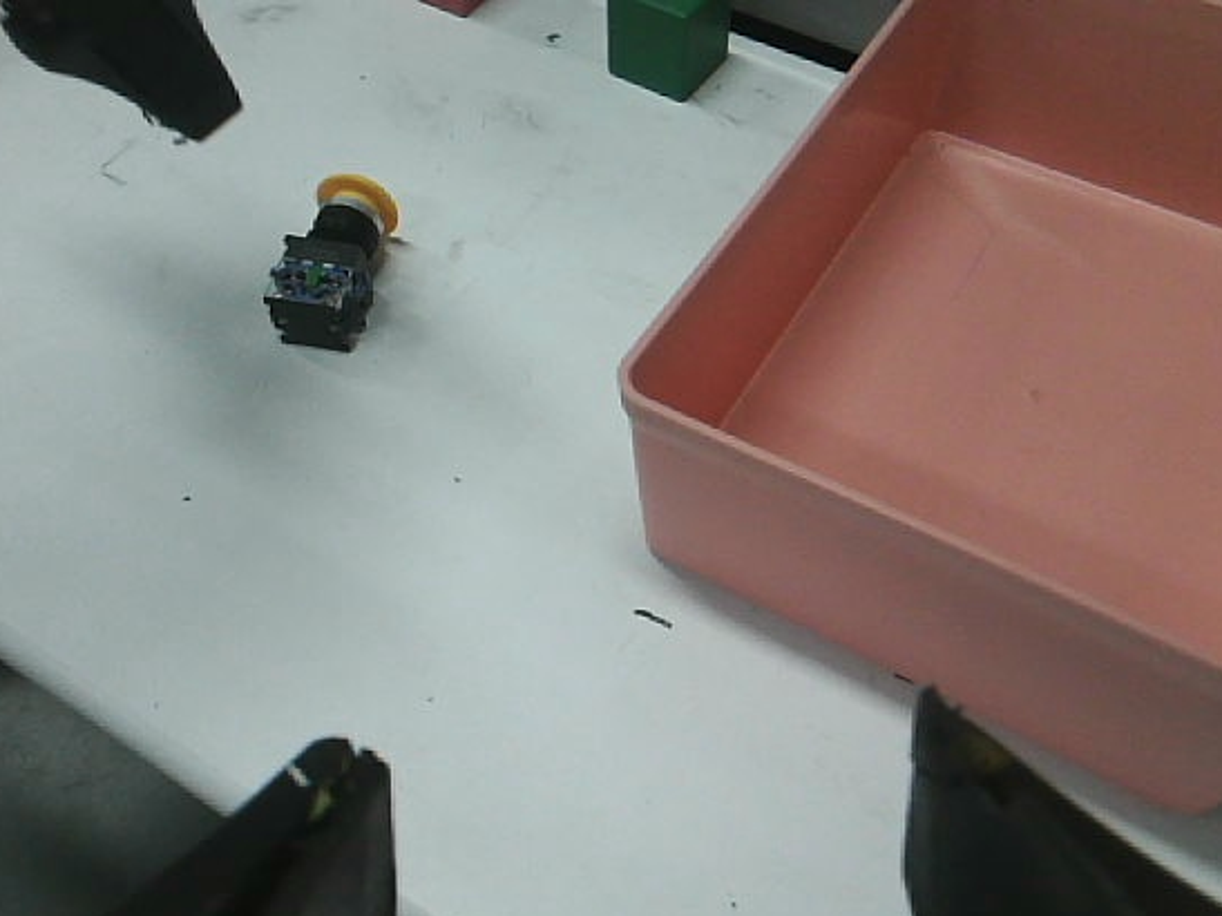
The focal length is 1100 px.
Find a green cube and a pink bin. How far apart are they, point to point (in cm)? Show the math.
Green cube: pixel (664, 43), depth: about 56.5 cm
Pink bin: pixel (988, 403), depth: about 47.0 cm
Difference in the image plane: about 23.5 cm
Depth difference = 56.5 - 47.0 = 9.5 cm
Straight-line distance = sqrt(difference in the image plane^2 + depth difference^2) = sqrt(23.5^2 + 9.5^2) = 25.3 cm
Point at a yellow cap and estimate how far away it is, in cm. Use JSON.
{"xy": [356, 188], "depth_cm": 50.1}
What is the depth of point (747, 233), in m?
0.395
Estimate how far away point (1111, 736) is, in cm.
35.3
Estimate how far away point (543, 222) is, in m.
0.537
